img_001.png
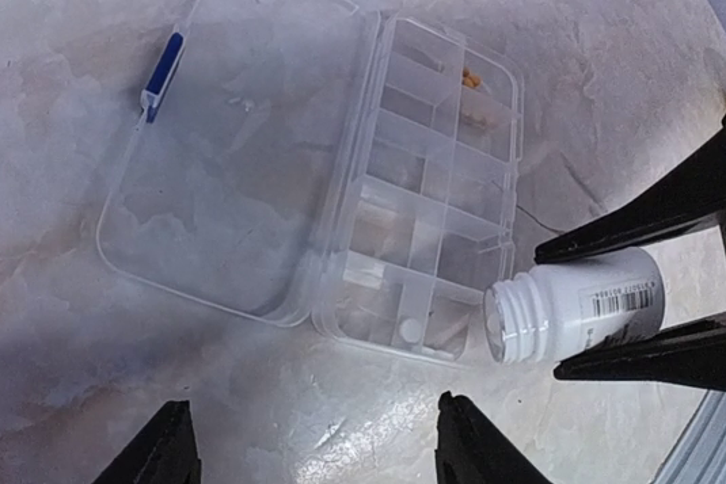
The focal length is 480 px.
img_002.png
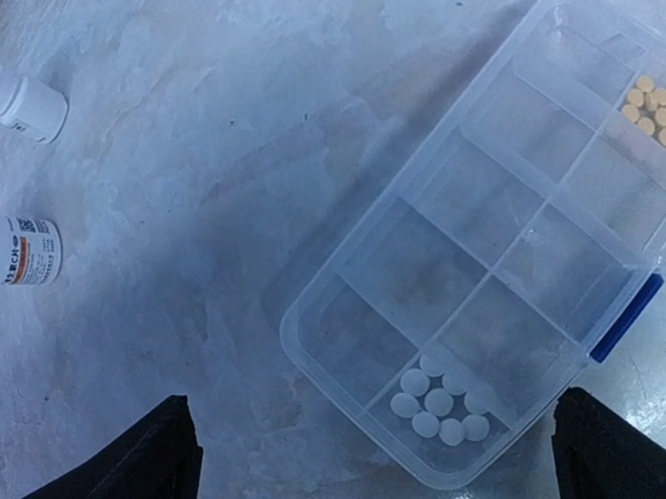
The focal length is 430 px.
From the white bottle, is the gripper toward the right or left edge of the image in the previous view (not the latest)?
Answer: left
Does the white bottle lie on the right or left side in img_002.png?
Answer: left
